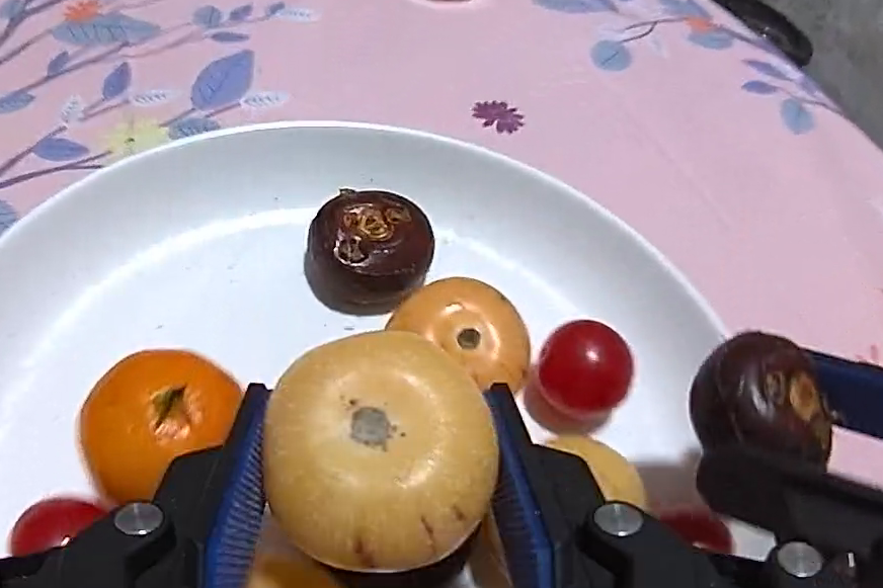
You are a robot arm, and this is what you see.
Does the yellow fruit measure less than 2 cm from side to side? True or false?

False.

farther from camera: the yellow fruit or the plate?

The plate lies farther out.

